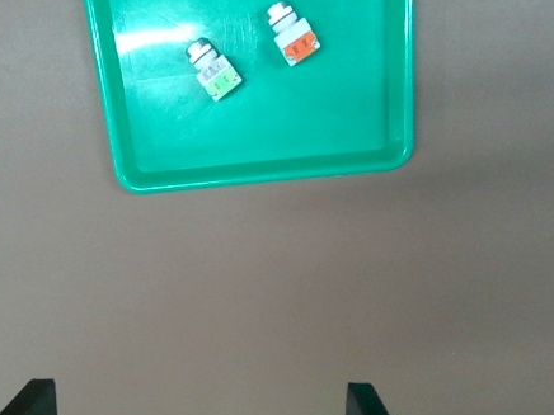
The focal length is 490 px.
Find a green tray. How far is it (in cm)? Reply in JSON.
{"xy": [328, 116], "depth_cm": 56.1}
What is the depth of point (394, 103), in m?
0.54
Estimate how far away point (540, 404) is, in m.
0.67
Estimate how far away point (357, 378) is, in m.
0.67
